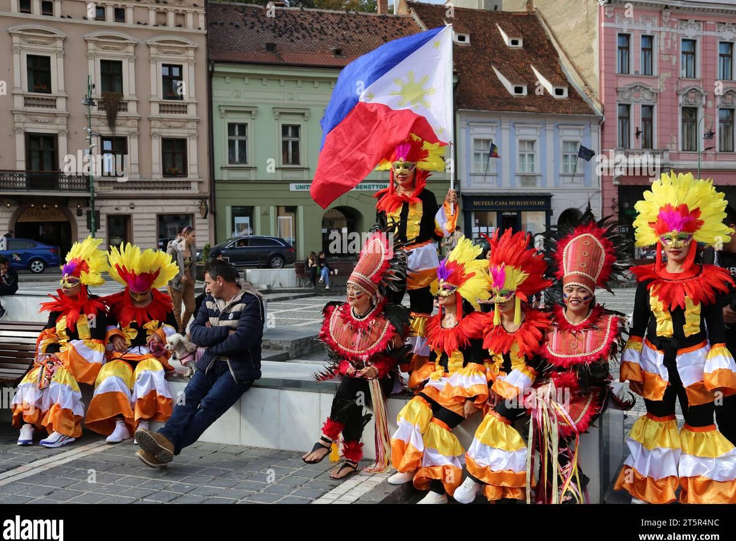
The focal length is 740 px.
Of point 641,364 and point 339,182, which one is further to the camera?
point 339,182

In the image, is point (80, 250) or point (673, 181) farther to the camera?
point (80, 250)

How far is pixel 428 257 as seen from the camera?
20.2 ft

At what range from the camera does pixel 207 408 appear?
5756mm

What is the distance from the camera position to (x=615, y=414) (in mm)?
5441

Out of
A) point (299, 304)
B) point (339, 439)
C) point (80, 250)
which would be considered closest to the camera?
point (339, 439)

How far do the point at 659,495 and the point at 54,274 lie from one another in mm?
25287

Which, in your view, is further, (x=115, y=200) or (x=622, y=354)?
(x=115, y=200)

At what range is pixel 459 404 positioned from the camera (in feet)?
16.3

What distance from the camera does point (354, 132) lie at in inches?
278

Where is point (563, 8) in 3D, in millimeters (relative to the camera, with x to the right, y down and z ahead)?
(9605, -12881, 36456)

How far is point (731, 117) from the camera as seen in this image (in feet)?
120

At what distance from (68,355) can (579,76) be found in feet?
110

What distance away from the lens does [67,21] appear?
29.5 metres

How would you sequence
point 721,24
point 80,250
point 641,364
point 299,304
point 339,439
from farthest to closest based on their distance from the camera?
point 721,24 → point 299,304 → point 80,250 → point 339,439 → point 641,364

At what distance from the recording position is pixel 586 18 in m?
34.9

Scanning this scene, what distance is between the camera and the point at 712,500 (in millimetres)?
4506

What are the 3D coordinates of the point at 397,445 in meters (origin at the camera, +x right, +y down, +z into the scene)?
(0.20, 1.18, 5.01)

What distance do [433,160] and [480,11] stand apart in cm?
3354

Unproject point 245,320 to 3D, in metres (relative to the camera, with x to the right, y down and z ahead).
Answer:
(-0.98, 0.40, 5.88)

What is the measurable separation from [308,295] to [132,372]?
1403 cm

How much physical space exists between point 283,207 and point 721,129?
71.4 ft

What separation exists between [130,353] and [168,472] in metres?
1.51
